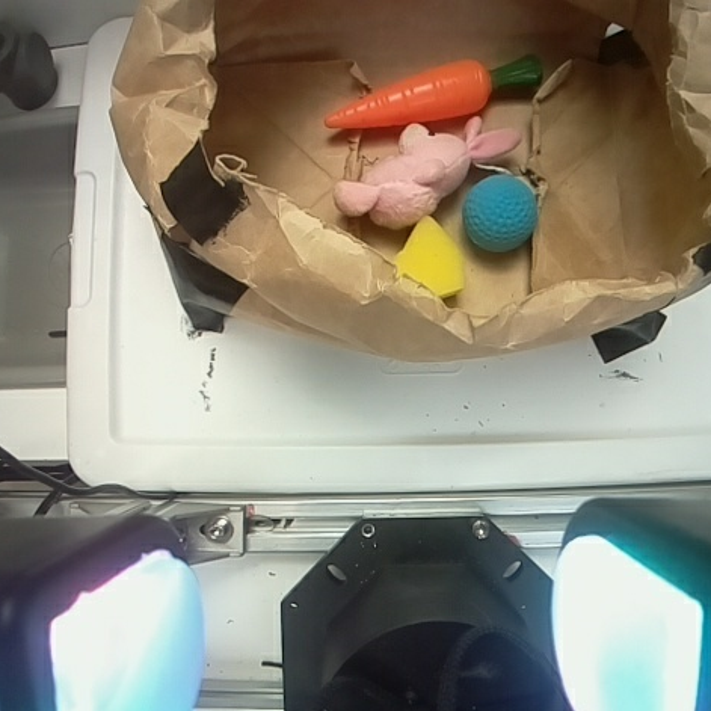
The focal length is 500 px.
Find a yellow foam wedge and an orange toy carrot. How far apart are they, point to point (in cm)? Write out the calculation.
Yellow foam wedge: pixel (429, 257), depth ~ 26.2 cm
Orange toy carrot: pixel (412, 95), depth ~ 27.1 cm
Offset in the image plane ~ 9.3 cm
Depth offset = 27.1 - 26.2 = 0.9 cm
Straight-line distance = sqrt(offset in the image plane**2 + depth offset**2) = sqrt(9.3**2 + 0.9**2) = 9.3 cm
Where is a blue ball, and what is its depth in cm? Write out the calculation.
Location: (498, 213)
Opposite edges: (500, 172), (500, 252)
Span in the image = 252 - 172 = 80 px
Real span ~ 4.2 cm
Depth = focal length * real span / span in the image = 500 * 4.2 / 80 = 26.2 cm
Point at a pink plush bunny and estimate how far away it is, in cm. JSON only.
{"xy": [417, 169], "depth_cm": 25.4}
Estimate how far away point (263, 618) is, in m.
0.279
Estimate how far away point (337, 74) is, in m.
0.292
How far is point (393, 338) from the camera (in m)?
0.176
